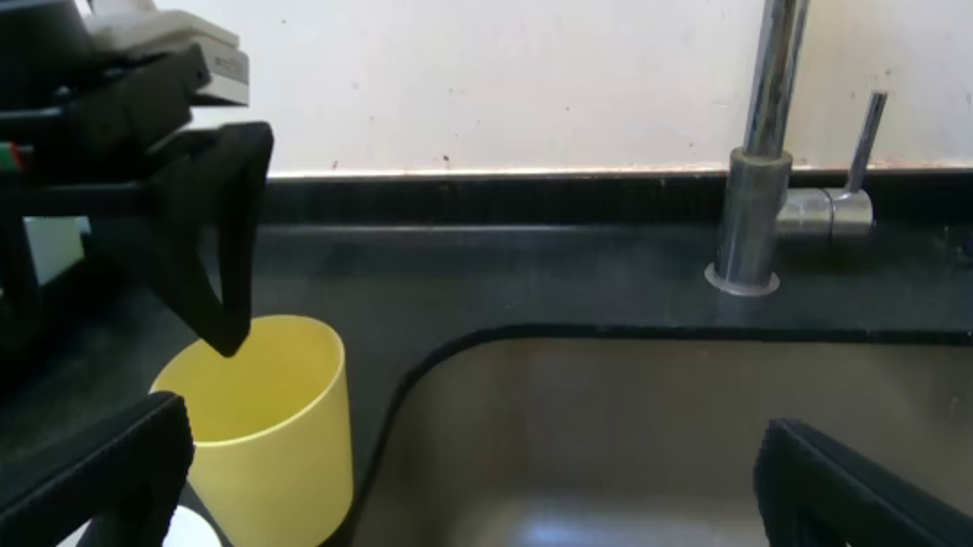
Prompt: With 7 inches more along my pointing direction, would I still be short of the chrome tap at [775, 102]? (yes/no)
Response: yes

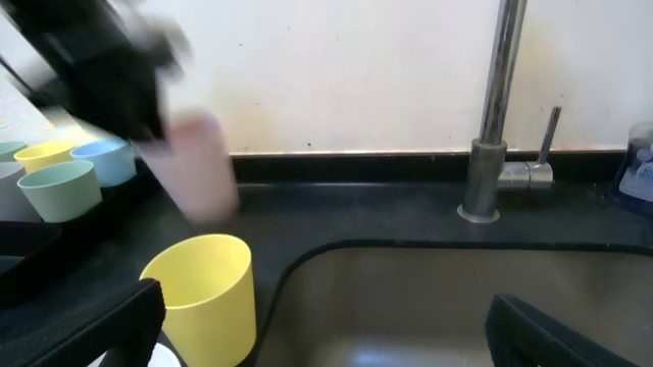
Prompt: With 5 inches more along my pointing direction, would I still be short of the pink cup at [199, 174]? (yes/no)
Response: yes

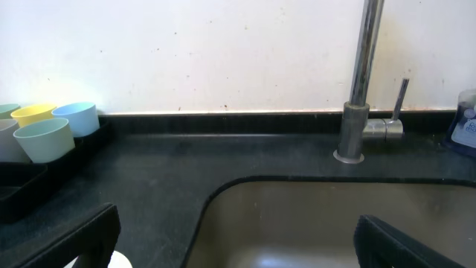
Prompt: With 5.6 inches more along my pointing direction, would I still be short of the blue bottle at [464, 122]? (yes/no)
Response: yes

